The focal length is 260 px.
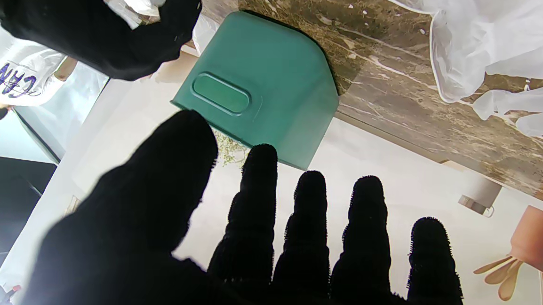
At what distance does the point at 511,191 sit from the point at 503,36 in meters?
0.496

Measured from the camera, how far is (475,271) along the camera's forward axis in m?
0.453

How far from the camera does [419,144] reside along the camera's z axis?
1.518 ft

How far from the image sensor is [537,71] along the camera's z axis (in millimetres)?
149

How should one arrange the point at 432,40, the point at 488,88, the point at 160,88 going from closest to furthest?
1. the point at 432,40
2. the point at 488,88
3. the point at 160,88

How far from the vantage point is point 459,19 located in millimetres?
134

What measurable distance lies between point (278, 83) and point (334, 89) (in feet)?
0.526

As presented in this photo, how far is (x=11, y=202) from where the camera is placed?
2240 millimetres

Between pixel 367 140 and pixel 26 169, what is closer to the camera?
pixel 367 140

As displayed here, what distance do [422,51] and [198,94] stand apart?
0.233 m

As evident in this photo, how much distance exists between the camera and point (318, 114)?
400mm

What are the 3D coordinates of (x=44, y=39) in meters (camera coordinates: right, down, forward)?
(-0.158, -0.079, 0.187)

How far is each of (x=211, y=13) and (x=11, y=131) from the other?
2.602 m

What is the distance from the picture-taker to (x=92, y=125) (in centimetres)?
111.3

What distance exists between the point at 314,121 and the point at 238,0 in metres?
0.191

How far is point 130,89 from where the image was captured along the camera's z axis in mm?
1060

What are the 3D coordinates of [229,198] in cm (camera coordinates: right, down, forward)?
(-11.8, 13.3, 74.8)

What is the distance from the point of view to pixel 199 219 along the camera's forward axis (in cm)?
78.3

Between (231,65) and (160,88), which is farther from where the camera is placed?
(160,88)

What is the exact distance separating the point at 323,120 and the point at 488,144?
0.759 feet

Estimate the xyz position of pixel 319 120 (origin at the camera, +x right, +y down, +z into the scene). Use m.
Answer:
(0.081, -0.053, 0.424)

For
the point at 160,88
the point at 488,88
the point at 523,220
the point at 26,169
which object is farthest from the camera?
the point at 26,169

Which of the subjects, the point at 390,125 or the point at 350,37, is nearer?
the point at 350,37
